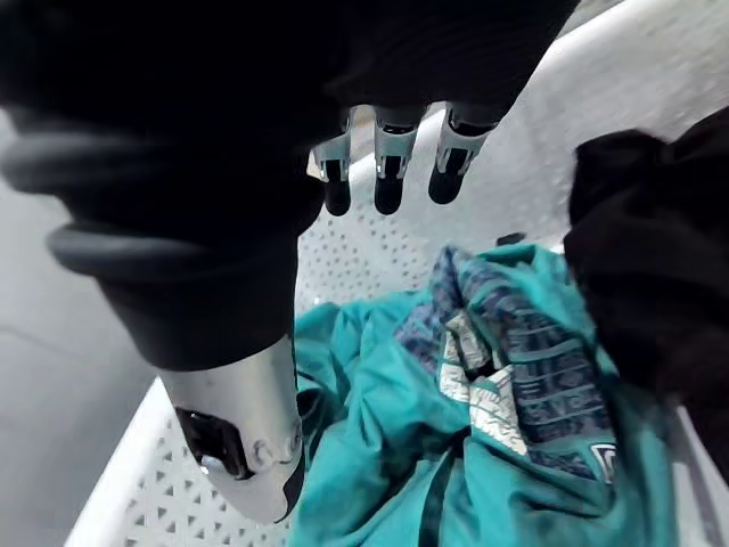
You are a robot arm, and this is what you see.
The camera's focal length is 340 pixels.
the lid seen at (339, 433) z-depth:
not in this picture
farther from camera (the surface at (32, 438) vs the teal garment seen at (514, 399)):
the surface at (32, 438)
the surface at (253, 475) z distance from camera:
0.068 m
